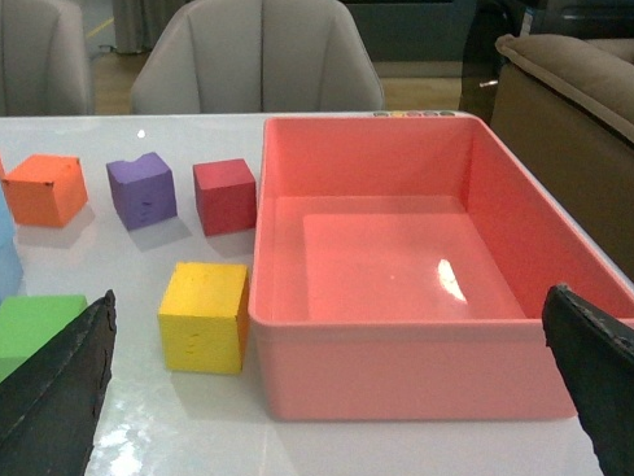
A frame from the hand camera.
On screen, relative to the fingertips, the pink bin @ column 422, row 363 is lower.
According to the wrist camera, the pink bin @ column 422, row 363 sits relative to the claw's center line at 19.3 cm down.
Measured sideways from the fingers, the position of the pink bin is 9.1 cm right.
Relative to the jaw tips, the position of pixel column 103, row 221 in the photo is higher.
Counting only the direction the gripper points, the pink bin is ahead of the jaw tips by 15.4 cm.
